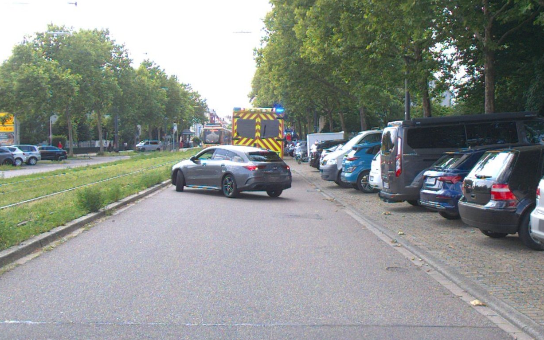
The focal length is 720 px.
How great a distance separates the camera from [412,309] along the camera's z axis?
6911mm

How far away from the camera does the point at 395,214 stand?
619 inches

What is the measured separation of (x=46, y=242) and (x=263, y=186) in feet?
32.6

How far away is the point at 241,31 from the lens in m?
47.6

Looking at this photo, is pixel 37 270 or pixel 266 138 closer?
pixel 37 270

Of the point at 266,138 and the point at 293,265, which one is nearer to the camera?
the point at 293,265

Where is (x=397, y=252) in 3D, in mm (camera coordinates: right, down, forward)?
(1854, 1156, 10580)

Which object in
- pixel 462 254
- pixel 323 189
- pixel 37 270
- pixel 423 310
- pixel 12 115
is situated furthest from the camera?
pixel 12 115

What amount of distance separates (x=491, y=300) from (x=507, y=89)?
31736 millimetres

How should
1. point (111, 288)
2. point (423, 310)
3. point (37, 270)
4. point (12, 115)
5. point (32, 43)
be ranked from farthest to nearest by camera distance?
point (32, 43) → point (12, 115) → point (37, 270) → point (111, 288) → point (423, 310)

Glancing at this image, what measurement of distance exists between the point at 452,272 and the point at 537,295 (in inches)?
58.9

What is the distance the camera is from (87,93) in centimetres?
7266

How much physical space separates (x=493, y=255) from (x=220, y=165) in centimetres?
1208

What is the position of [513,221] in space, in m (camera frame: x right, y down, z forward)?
(3.43, 0.70, 10.11)

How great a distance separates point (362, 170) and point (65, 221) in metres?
11.9

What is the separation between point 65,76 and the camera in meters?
60.5

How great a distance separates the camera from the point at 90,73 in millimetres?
74792

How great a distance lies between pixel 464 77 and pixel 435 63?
16.5 ft

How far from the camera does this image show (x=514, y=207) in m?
10.1

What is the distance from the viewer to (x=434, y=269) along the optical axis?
9092 millimetres

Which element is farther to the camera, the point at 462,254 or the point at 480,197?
the point at 480,197

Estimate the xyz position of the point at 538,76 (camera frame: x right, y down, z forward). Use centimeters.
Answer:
(1022, -341, 2705)

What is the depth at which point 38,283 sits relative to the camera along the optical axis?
7.89 meters
